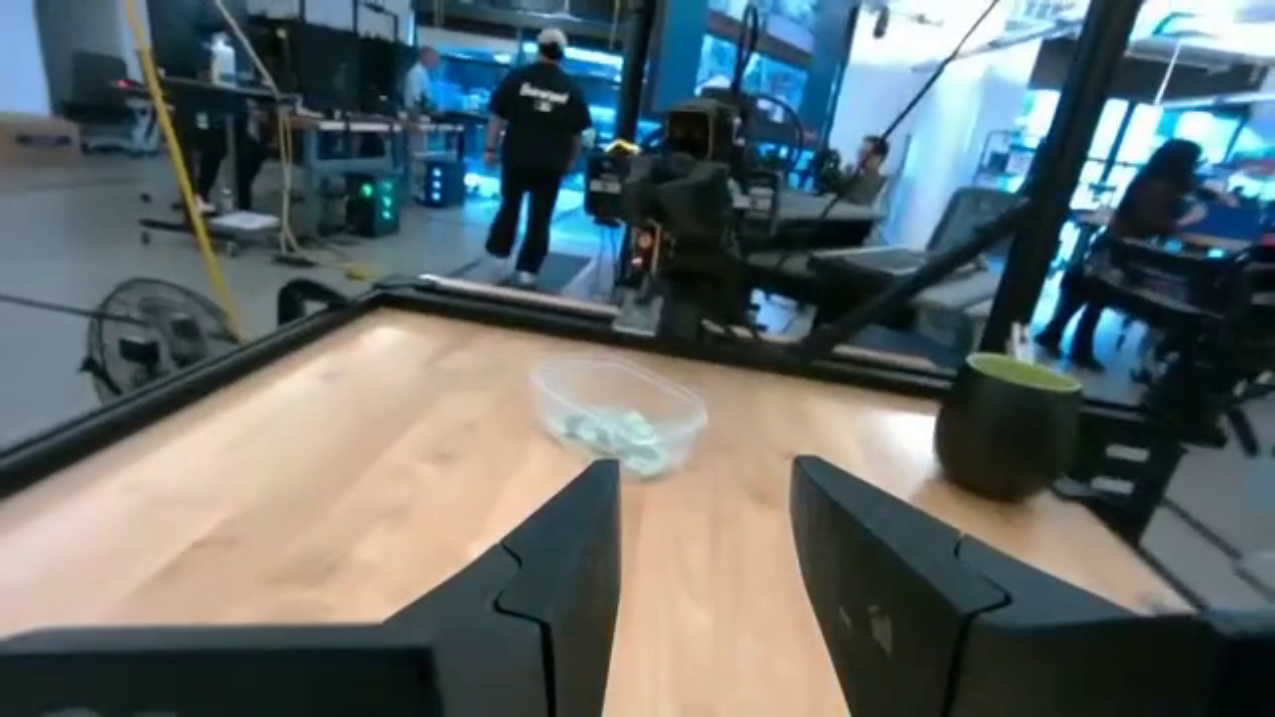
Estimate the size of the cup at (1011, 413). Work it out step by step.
Actual size ≈ 12.2 cm
Edge pixels: (988, 496), (1027, 362)
Apparent size = √((1027 - 988)² + (496 - 362)²) = 140 px
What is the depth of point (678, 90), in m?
1.255
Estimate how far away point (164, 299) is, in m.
1.563
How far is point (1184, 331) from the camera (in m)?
0.803
